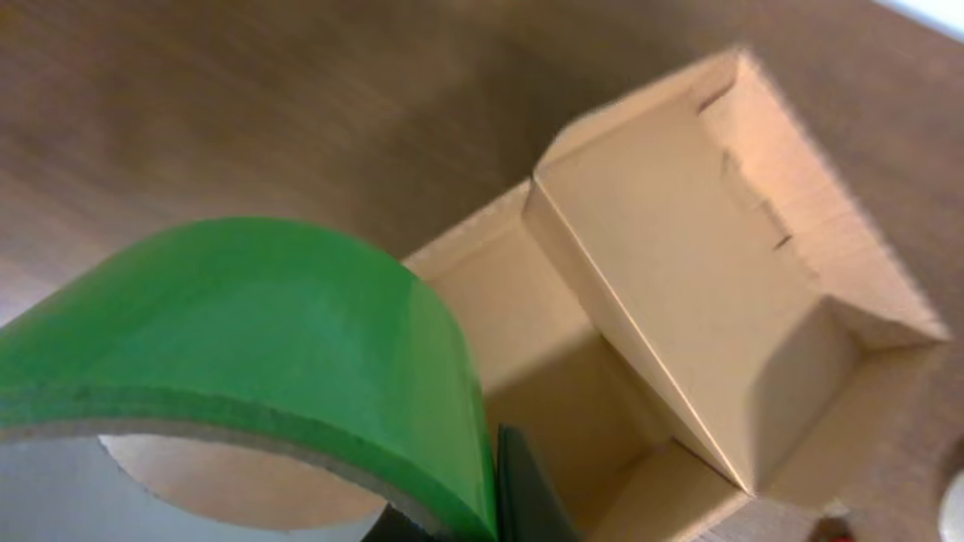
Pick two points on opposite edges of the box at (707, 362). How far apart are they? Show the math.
Real size ≈ 20.7 cm
Endpoints: (552, 143), (810, 506)
Size in pixels = √((810 − 552)² + (506 − 143)²) = 445 px
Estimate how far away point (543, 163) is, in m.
0.255
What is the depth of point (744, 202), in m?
0.290
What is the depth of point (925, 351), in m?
0.268
